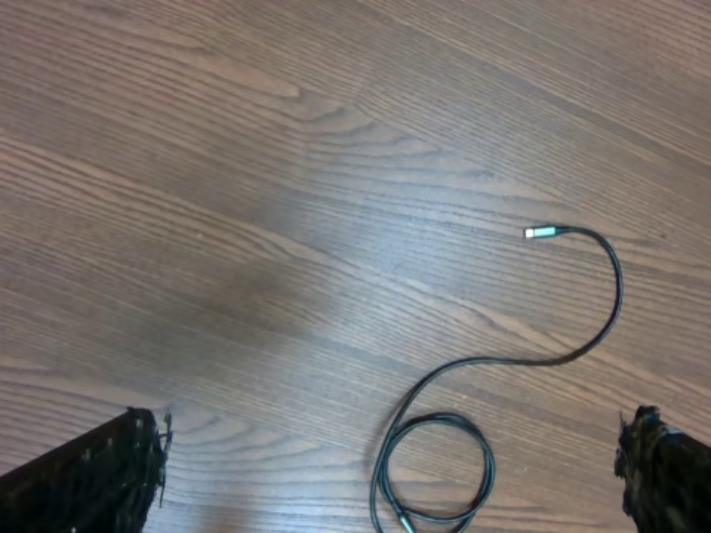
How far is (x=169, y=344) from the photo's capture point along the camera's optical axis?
1.352 ft

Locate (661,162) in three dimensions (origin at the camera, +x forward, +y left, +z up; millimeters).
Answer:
(451, -304, 104)

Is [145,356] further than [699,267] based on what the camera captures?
No

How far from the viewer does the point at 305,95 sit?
415 mm

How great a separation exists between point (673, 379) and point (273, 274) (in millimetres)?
411

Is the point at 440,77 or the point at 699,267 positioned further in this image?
the point at 699,267

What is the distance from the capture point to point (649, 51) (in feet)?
1.46

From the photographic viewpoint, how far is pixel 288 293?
42.0cm

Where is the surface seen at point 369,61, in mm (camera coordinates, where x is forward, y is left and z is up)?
(419, -13, 179)

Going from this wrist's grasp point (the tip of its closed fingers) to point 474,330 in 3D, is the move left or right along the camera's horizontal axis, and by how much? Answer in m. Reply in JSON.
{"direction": "right", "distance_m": 0.103}

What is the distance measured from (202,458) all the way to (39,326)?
167 millimetres

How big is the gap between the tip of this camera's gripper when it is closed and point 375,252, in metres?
0.34

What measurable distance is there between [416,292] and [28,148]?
0.33 metres

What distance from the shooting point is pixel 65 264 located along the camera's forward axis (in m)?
0.40

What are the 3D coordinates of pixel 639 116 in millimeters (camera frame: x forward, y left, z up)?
(447, -278, 148)

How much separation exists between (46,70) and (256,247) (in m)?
0.21

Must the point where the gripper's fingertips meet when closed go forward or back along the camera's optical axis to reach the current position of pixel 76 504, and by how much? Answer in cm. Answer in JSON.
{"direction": "back", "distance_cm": 1.8}

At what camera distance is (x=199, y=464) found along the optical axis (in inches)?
16.48

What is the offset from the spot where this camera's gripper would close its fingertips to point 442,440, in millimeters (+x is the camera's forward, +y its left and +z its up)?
(345, -73, -127)

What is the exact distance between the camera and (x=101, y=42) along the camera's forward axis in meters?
0.40

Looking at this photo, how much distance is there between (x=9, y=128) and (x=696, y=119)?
61.5 cm

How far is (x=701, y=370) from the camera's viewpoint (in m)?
0.47

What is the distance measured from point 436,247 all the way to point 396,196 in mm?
59

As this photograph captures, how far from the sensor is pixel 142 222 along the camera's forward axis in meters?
0.41

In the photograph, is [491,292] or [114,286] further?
[491,292]
